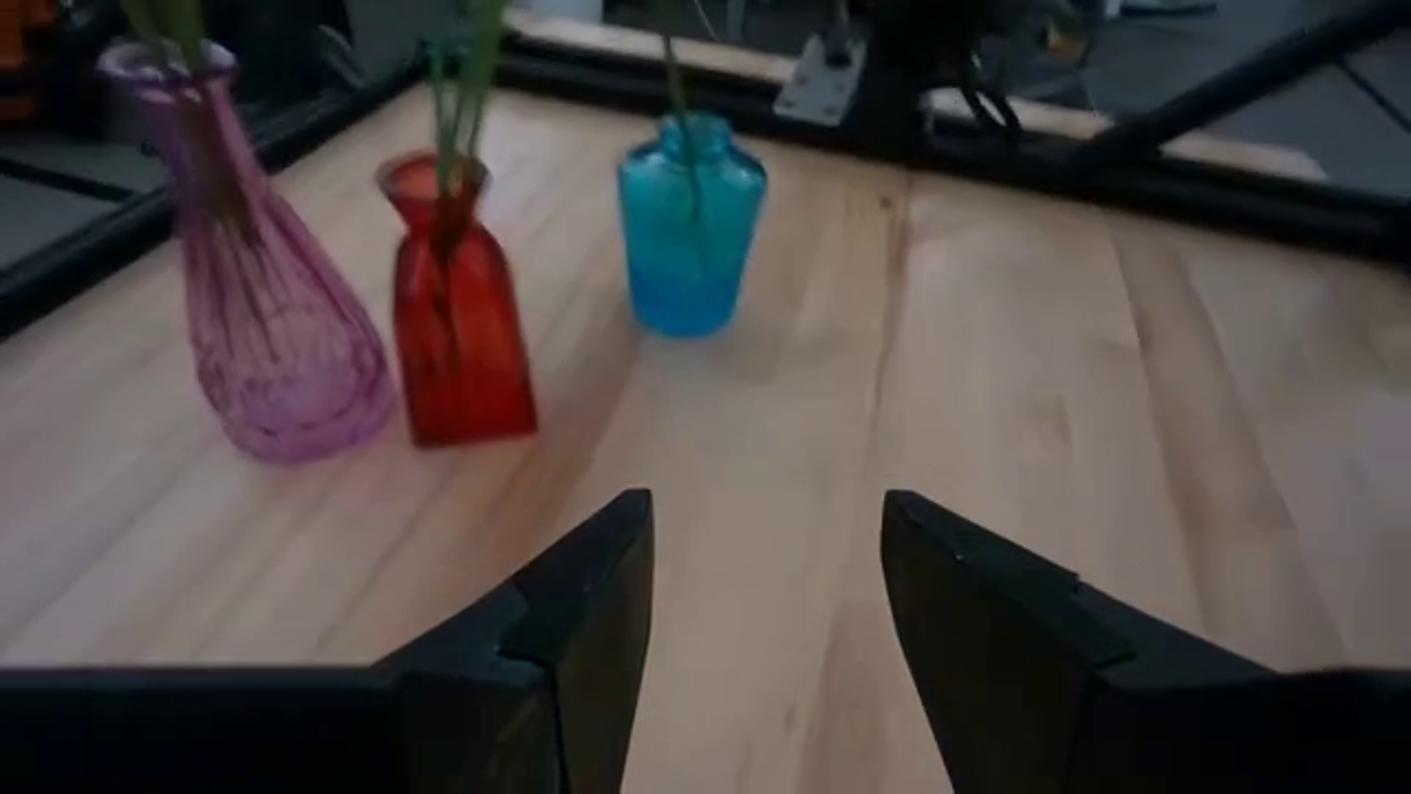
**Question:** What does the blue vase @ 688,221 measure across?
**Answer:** Approx. 2.4 inches

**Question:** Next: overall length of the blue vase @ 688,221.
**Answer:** Approx. 4.1 inches

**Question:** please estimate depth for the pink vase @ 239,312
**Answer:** Approx. 9.7 inches

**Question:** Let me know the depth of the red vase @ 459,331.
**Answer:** Approx. 10.6 inches

